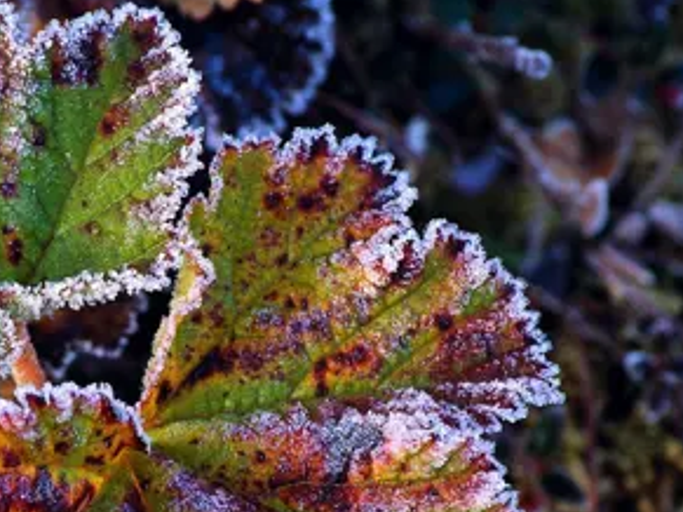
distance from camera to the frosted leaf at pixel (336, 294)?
Approximately 17.0 centimetres.

